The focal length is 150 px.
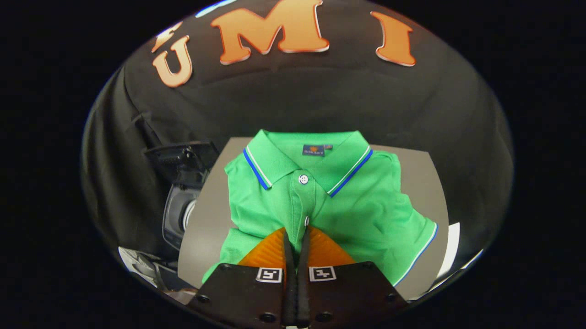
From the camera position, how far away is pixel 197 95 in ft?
1.789

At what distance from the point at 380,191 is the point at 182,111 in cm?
102.3

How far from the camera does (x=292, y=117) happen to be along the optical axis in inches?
26.61

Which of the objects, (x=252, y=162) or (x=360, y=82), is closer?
(x=252, y=162)

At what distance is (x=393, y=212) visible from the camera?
134mm

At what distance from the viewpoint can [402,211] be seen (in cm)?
13.2

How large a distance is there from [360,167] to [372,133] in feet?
2.115

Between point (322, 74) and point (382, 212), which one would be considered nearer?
point (382, 212)

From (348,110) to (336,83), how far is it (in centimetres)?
16.2

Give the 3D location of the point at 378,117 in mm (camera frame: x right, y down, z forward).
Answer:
(398, -274, 602)

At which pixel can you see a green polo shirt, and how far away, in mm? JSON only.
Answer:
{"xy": [321, 201], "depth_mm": 153}

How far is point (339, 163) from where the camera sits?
173 millimetres

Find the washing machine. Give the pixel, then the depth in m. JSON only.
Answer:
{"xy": [181, 201], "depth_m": 0.479}

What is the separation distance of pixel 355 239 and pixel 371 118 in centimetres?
67.3

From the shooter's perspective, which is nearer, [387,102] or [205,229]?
[205,229]

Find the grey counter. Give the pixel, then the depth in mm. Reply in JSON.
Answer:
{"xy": [206, 219], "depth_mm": 175}

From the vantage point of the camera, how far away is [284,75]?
1.556ft

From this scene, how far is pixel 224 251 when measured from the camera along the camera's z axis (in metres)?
0.120

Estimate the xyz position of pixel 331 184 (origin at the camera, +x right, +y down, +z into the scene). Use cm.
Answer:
(3.9, 2.3, 16.2)

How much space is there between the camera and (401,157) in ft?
0.730
